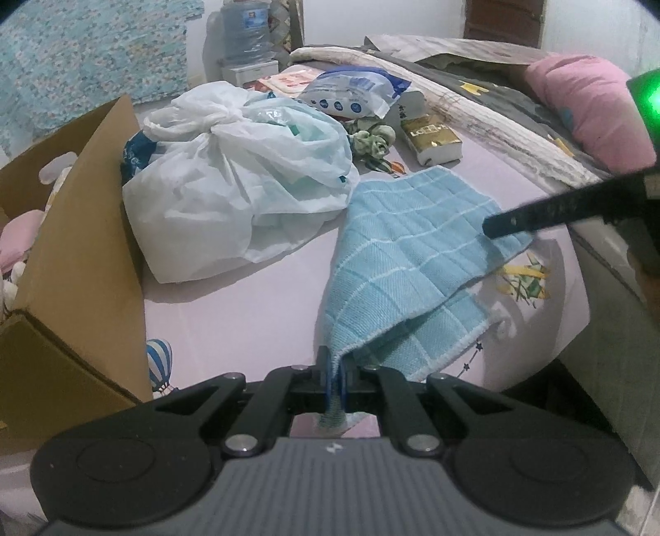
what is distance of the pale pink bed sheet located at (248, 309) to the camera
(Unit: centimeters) About 20.9 centimeters
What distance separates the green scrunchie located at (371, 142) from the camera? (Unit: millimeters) About 296 millimeters
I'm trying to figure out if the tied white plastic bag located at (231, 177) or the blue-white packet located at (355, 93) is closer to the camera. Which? The tied white plastic bag
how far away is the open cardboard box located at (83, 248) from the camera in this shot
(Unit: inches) About 5.1 inches
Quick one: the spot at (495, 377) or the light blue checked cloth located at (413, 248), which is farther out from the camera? The light blue checked cloth located at (413, 248)
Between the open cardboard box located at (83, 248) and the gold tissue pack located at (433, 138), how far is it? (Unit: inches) About 13.3 inches
